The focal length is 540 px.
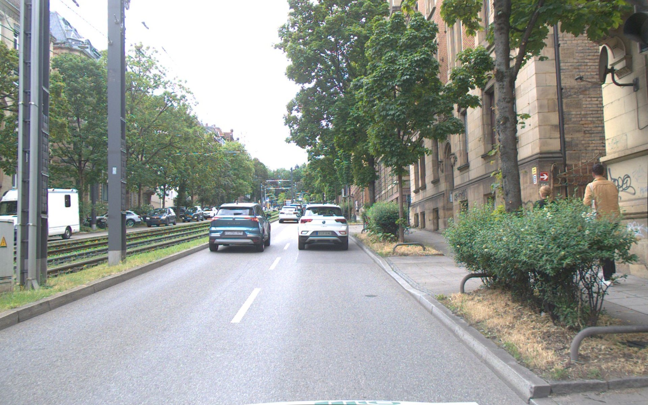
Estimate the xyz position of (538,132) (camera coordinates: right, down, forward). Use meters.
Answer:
(5.09, -1.55, 13.25)

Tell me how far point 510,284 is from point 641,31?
3663 millimetres

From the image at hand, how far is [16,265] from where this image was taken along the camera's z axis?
28.9 feet

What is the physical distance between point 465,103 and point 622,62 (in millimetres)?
6739

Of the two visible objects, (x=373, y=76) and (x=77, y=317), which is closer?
(x=77, y=317)

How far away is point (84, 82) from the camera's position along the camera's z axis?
3753cm

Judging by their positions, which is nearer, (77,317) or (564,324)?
(564,324)

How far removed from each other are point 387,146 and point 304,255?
4262mm

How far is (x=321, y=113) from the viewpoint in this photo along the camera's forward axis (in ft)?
79.1

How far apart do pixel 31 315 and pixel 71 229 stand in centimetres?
2523

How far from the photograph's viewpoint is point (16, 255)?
880 centimetres

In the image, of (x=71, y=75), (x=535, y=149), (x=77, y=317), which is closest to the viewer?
(x=77, y=317)

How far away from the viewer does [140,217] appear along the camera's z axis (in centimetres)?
5397

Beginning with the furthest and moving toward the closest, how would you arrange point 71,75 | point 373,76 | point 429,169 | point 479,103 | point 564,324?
1. point 71,75
2. point 429,169
3. point 479,103
4. point 373,76
5. point 564,324

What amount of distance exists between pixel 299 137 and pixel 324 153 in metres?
23.3

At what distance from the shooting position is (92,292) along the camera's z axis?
928 cm

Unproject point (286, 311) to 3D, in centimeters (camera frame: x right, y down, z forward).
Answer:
(-63, 157, 804)

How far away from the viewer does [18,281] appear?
862 cm

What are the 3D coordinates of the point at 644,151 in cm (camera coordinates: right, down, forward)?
(521, -76, 902)

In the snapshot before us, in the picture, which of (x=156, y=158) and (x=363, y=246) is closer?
(x=363, y=246)

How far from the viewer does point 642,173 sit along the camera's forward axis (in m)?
9.21

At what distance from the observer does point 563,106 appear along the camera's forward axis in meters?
13.2

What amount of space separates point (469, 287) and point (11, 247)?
7.36 meters
